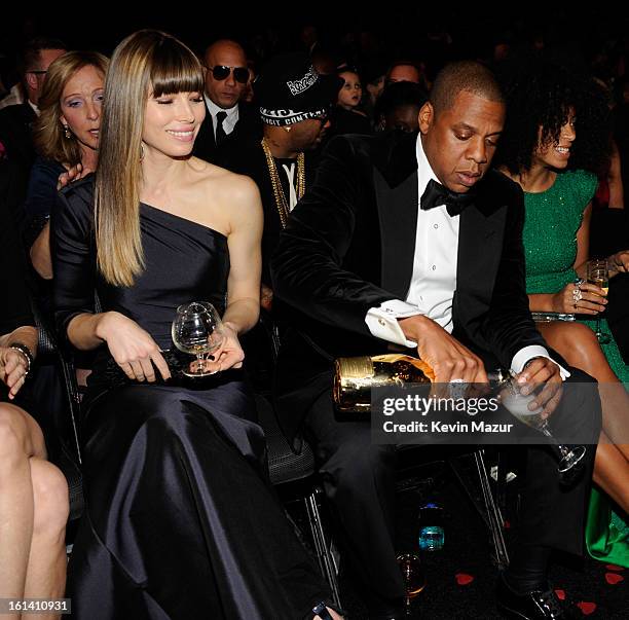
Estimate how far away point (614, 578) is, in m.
2.723
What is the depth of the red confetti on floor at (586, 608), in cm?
257.0
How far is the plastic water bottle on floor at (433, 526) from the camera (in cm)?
303.5
